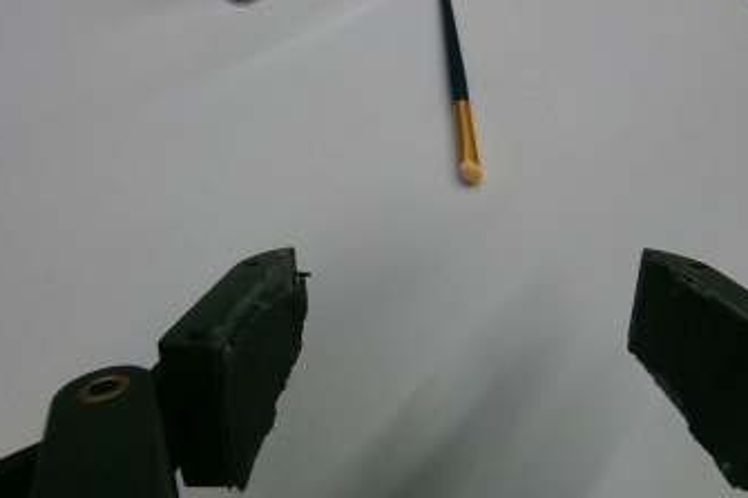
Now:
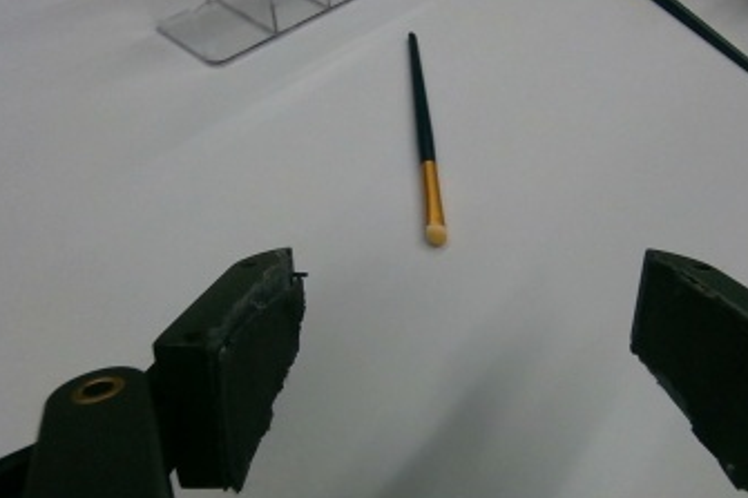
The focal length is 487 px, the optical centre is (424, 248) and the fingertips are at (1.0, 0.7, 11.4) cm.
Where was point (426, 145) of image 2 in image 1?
[459, 84]
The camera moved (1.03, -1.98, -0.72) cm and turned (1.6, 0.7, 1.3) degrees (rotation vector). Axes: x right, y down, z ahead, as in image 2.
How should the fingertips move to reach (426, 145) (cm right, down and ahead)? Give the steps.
Match in image 1: (459, 84)
Lens distortion: small
With the camera's turn undone = (459, 84) rotated by (-1.6, -0.7, -1.3) degrees = (449, 98)
Shift in y = 98 − 145 = -47 px
Pixels from centre = 98 − 248 = -150 px
Depth = (focal length × move down − pixels from centre × move ahead) ÷ shift = (487 × (-1.98) − (-150) × (-0.72)) ÷ (-47) = (-964.26 − 108) ÷ (-47) = -1072.26 ÷ (-47) = 22.8 cm
Right of the camera = (x − centre x) × depth ÷ focal length = (426 − 424) × 22.8 ÷ 487 = 0.1 cm
Down from the camera = (y − centre y) × depth ÷ focal length = (145 − 248) × 22.8 ÷ 487 = -4.8 cm
From the fingertips = (right, down, depth) − fingertips = (0.1, -4.8, 22.8) − (1.0, 0.7, 11.4) = (-0.9, -5.5, 11.4) cm
Between the fingers? no
